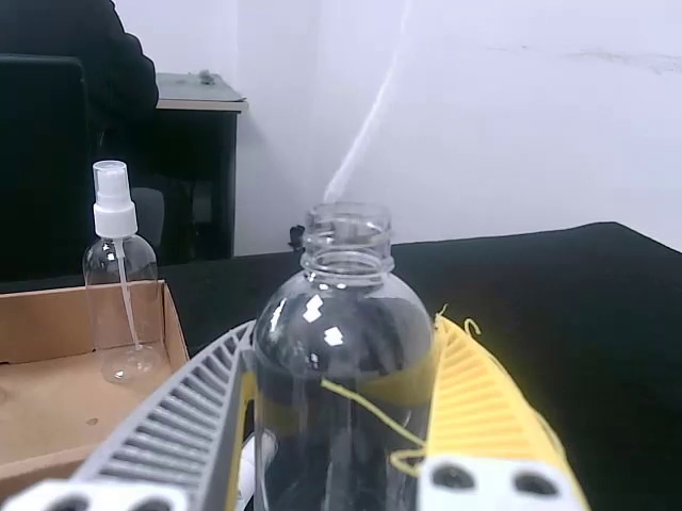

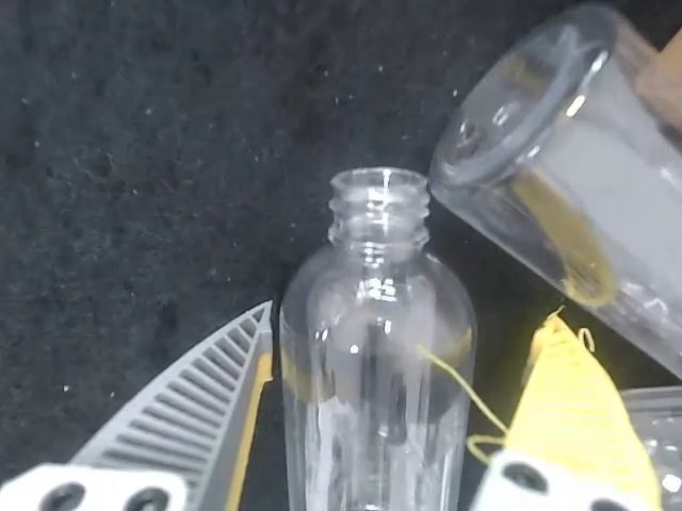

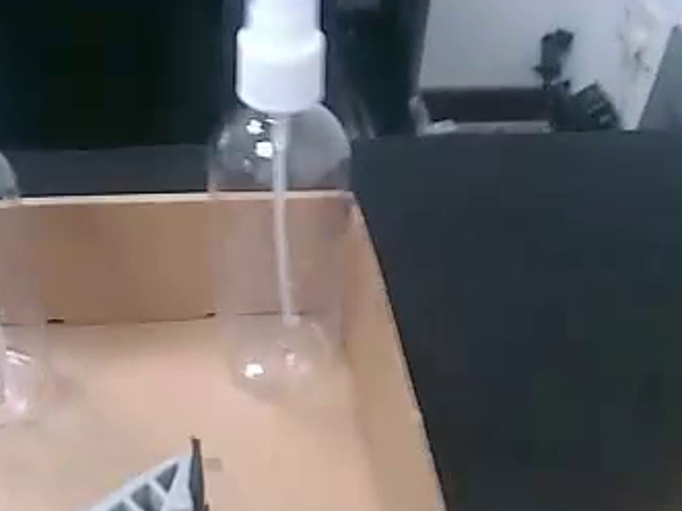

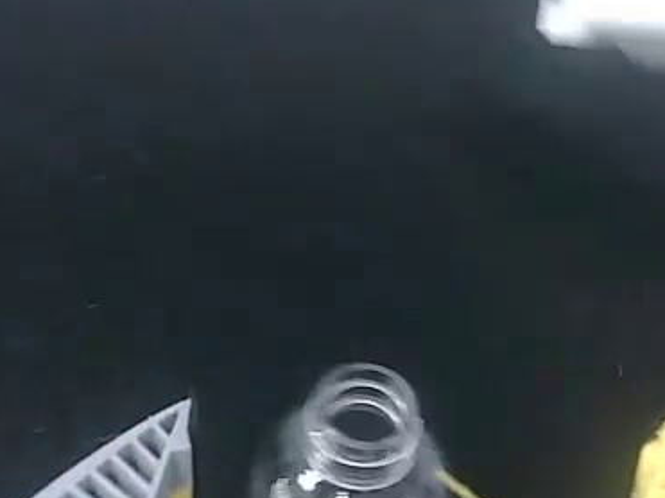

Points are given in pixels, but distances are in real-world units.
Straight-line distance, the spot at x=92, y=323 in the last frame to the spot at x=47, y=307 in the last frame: 20 mm.
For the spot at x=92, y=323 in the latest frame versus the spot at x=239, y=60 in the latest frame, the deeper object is the spot at x=239, y=60 in the latest frame.
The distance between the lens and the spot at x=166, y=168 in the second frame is 113 mm.
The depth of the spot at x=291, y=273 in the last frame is 321 mm.
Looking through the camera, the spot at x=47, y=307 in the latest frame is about 303 mm away.
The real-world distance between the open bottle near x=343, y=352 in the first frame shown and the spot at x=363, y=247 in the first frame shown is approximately 25 mm.
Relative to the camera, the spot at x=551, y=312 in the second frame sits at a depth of 126 mm.
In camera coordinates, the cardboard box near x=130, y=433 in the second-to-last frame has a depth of 311 mm.
